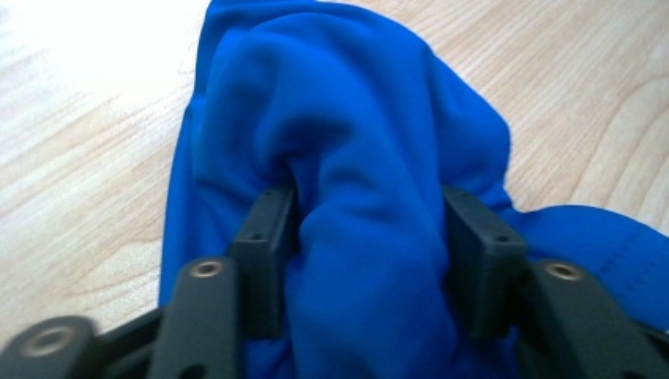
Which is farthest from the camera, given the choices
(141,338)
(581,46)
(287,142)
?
(581,46)

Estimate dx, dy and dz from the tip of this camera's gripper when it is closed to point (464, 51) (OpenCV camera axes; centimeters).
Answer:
(5.1, -7.2, 4.6)

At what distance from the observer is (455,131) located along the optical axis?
0.102 meters

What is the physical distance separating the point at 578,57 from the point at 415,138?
128mm

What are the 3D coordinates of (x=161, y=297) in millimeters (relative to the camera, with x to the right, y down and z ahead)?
(-48, 30, 95)

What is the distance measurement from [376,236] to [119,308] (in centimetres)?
8.5

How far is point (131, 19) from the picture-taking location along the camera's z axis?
0.159 m

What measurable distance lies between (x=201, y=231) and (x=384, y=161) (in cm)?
5.7

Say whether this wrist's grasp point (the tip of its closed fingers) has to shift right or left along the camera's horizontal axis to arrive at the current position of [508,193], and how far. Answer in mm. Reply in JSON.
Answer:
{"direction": "right", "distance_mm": 51}

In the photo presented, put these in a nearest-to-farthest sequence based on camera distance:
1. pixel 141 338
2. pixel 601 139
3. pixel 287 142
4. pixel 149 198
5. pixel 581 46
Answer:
pixel 141 338
pixel 287 142
pixel 149 198
pixel 601 139
pixel 581 46

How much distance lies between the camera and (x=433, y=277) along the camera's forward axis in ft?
0.250

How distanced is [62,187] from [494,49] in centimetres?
18.9

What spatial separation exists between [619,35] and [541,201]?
11.2 cm

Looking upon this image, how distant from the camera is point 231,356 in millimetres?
47

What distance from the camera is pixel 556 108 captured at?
147 millimetres

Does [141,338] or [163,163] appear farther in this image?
[163,163]

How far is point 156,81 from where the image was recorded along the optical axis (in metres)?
0.144

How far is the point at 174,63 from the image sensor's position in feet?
0.486

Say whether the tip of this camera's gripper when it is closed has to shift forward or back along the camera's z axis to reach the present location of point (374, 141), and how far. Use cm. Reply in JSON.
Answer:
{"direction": "back", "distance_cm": 3.1}

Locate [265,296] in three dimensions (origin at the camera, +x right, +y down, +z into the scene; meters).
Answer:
(-0.014, 0.022, 0.070)

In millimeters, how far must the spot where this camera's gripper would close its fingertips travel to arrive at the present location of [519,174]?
66

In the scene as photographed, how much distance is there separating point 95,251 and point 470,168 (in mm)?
124

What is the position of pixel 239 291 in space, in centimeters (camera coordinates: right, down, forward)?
(-1.7, 1.9, 6.2)

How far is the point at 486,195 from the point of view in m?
0.108

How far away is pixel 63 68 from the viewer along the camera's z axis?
144mm

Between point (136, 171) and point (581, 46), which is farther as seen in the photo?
point (581, 46)
